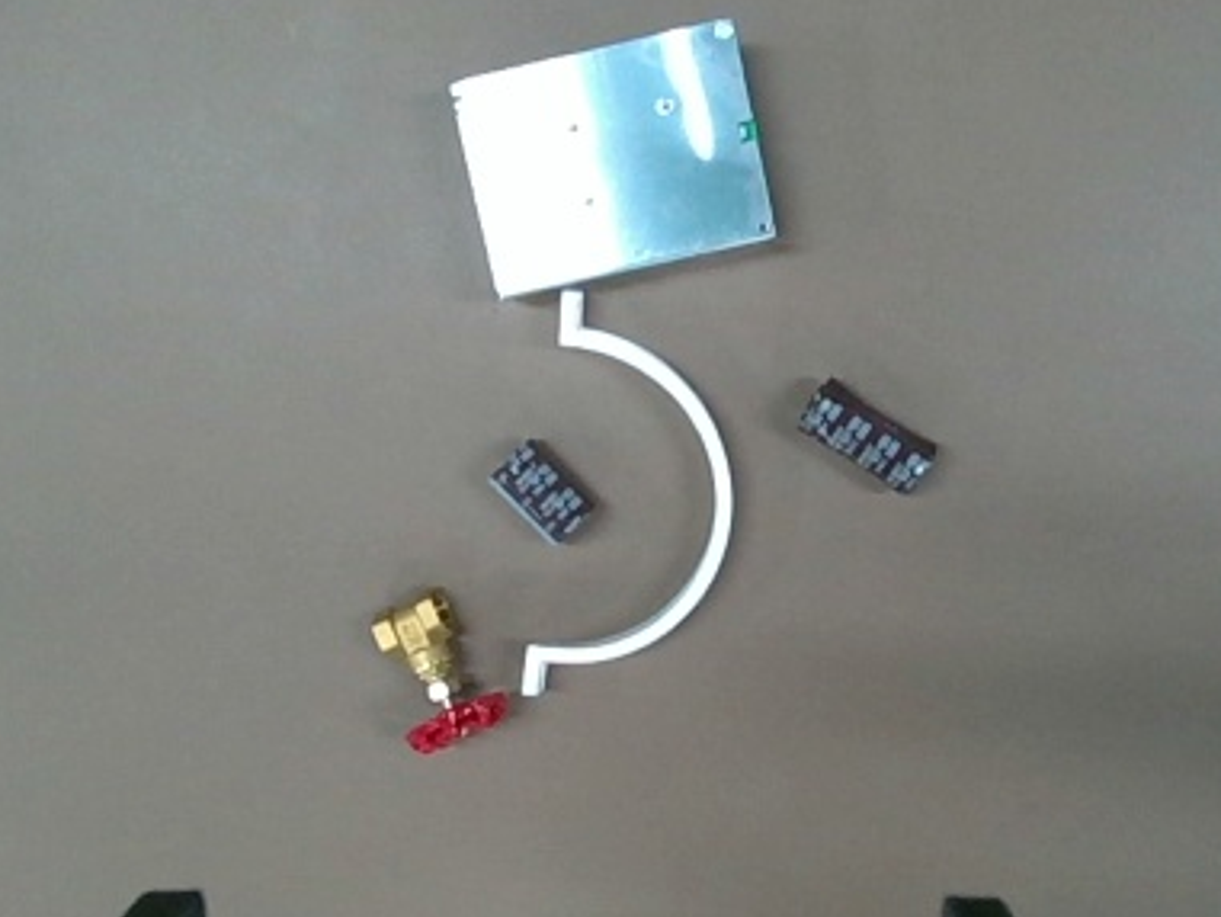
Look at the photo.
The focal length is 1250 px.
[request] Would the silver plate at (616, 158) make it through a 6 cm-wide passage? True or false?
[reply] False
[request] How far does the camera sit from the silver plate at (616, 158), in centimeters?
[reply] 55.9 cm
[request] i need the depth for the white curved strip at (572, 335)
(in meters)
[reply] 0.584 m
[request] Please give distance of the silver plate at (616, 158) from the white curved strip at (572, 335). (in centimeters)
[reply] 8.3 cm
